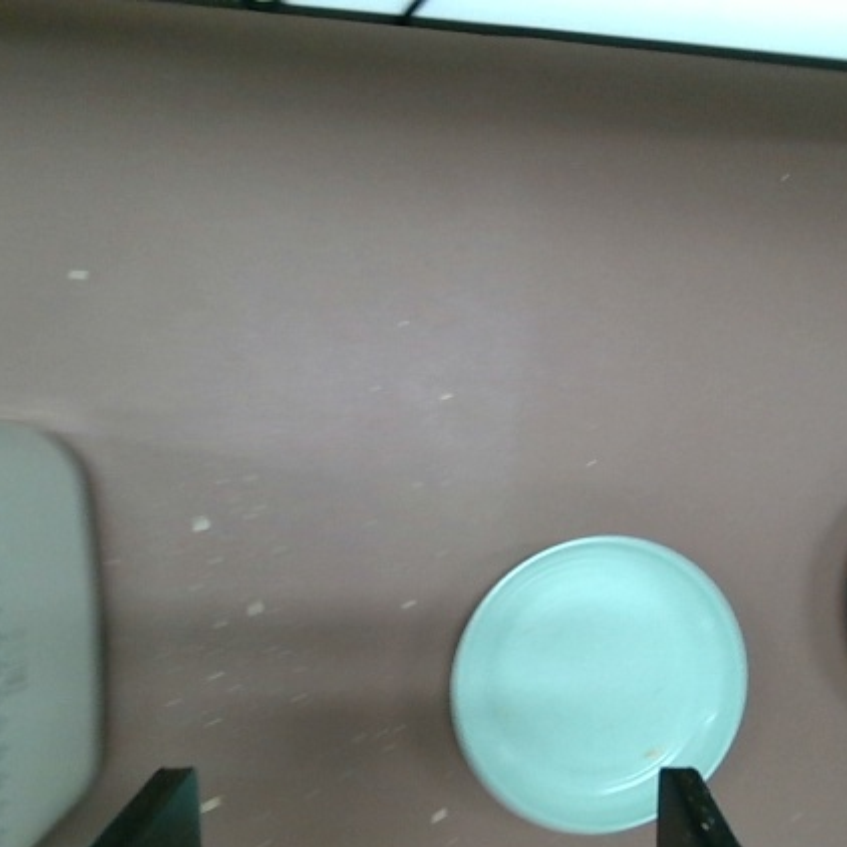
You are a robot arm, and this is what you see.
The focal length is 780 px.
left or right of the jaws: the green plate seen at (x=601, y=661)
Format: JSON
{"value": "right"}

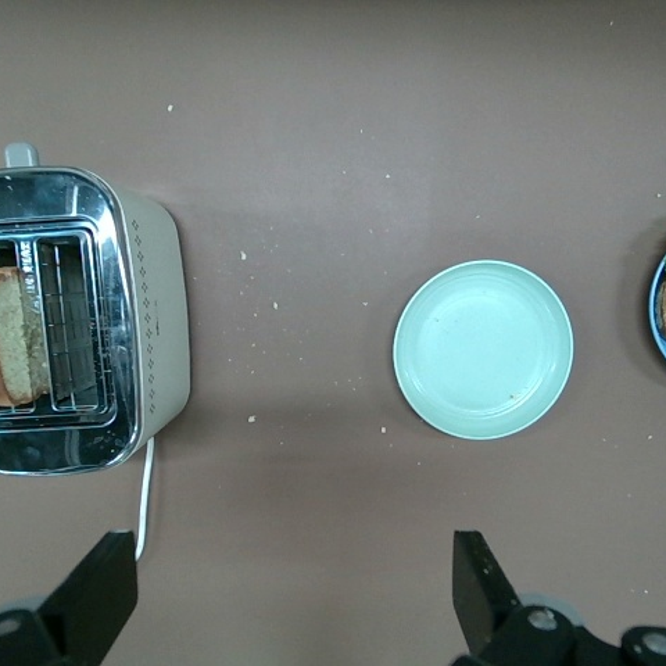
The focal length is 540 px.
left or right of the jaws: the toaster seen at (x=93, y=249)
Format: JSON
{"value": "left"}

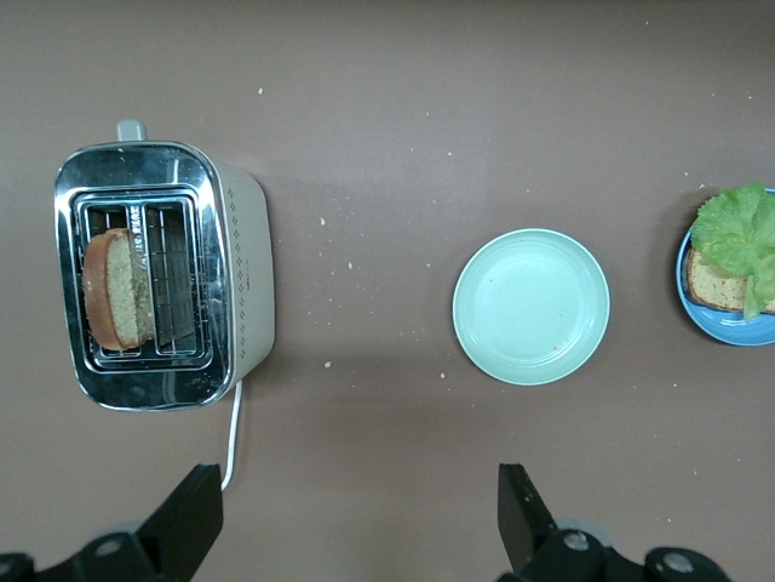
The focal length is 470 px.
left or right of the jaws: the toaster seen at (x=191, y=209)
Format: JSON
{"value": "left"}

